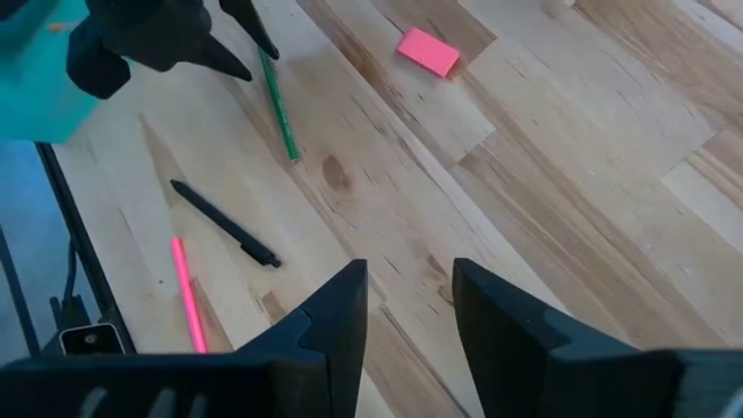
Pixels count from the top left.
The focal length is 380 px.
How far is the black pen near column 257, row 250 from me, looking through this camera?
A) 71.6 cm B) 30.1 cm C) 46.4 cm
B
Verify: width of the small pink eraser near column 419, row 47 > 4.2 cm?
A) Yes B) No
B
Need depth of the small pink eraser near column 419, row 47 from the camera.
A) 28.0 cm B) 45.3 cm
A
